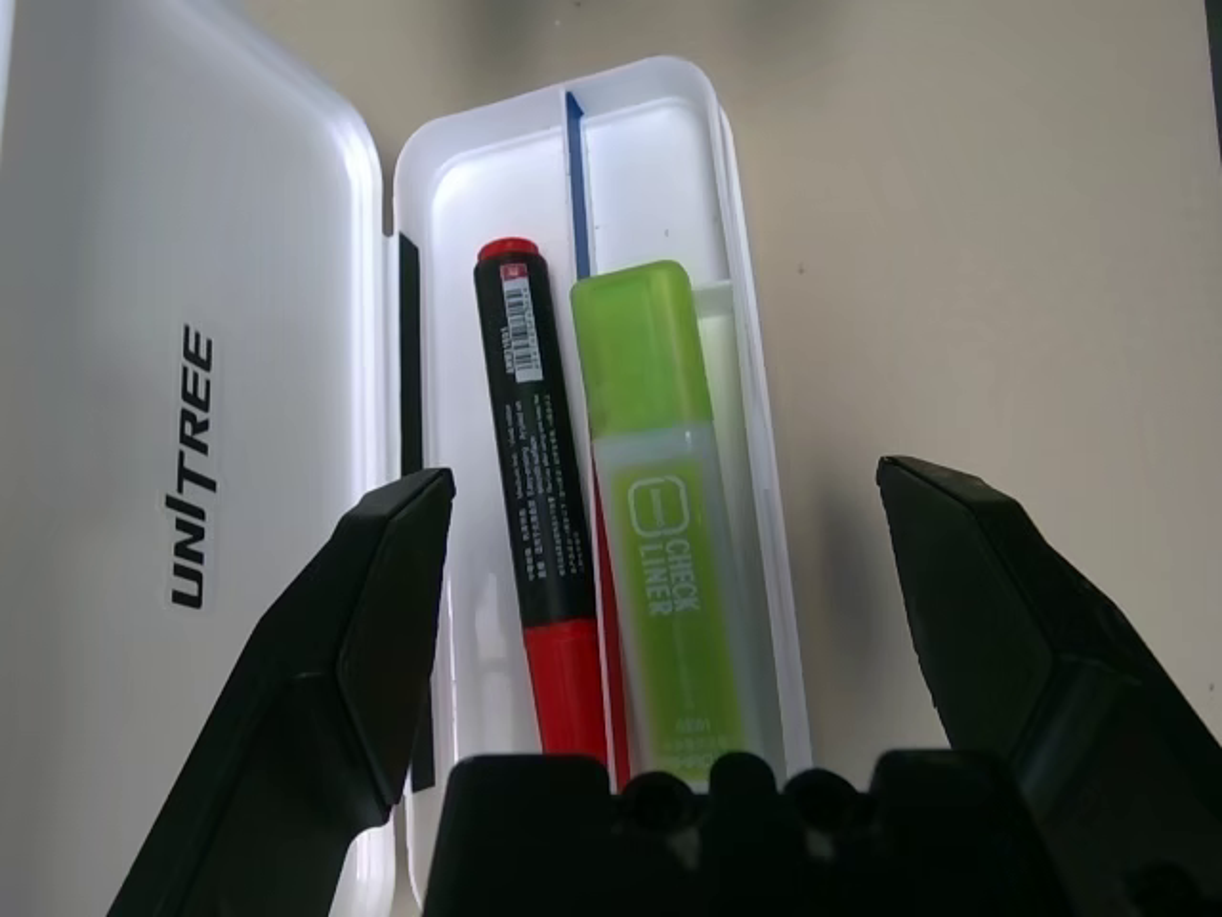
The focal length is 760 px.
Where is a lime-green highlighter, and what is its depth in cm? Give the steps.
Location: (634, 316)
Opposite edges: (608, 533), (726, 517)
Span in pixels = sqrt((726 - 608)**2 + (533 - 517)**2) = 119 px
Real span ~ 2.4 cm
Distance = focal length * real span / span in pixels = 760 * 2.4 / 119 = 15.3 cm
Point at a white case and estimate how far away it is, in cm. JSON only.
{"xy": [188, 182], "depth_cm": 14.8}
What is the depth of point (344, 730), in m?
0.08
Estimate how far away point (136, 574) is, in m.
0.13
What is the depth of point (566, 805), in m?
0.07
